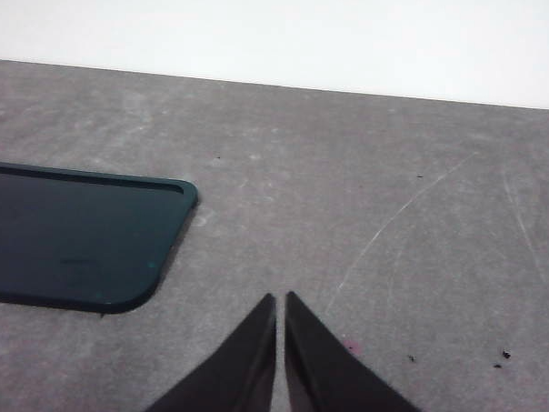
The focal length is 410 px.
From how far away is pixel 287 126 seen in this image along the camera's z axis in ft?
1.808

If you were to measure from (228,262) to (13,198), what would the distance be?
0.668ft

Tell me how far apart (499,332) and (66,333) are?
0.275 meters

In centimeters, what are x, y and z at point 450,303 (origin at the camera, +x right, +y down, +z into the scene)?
(12.5, 6.9, 29.2)

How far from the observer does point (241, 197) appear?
393 millimetres

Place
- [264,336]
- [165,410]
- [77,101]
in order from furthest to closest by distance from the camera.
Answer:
[77,101] > [264,336] > [165,410]

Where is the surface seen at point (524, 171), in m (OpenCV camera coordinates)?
(0.294, -0.041, 0.483)

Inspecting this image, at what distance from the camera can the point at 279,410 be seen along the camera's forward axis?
215 millimetres

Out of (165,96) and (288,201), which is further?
(165,96)

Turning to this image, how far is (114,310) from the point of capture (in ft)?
0.865

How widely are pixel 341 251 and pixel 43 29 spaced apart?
2.114 feet

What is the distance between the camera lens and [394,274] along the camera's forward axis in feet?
1.030

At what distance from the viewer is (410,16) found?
2.033ft

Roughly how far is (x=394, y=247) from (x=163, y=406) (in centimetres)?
29.7

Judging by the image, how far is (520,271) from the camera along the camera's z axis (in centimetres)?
32.7

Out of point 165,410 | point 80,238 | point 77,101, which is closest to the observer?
point 165,410

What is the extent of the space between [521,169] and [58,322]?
0.499 m

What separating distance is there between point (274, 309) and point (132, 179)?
318 millimetres

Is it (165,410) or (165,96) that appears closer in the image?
(165,410)

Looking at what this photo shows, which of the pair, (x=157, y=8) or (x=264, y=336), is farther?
(x=157, y=8)

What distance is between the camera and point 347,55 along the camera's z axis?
65.7 cm

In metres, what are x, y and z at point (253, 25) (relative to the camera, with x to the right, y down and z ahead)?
(-0.033, -0.284, 0.646)

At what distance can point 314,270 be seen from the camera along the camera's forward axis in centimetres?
31.1
